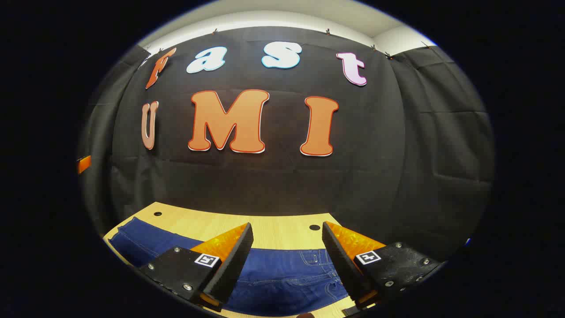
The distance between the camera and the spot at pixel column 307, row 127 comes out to 0.543 m.
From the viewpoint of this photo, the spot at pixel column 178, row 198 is 0.548 m away.
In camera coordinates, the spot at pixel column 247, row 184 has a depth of 0.575 m.
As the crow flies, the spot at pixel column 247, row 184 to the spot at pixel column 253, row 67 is 0.578 m.
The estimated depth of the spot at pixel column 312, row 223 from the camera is 0.597 m.
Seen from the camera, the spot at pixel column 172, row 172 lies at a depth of 0.512 m.
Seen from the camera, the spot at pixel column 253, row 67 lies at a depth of 0.465 m.
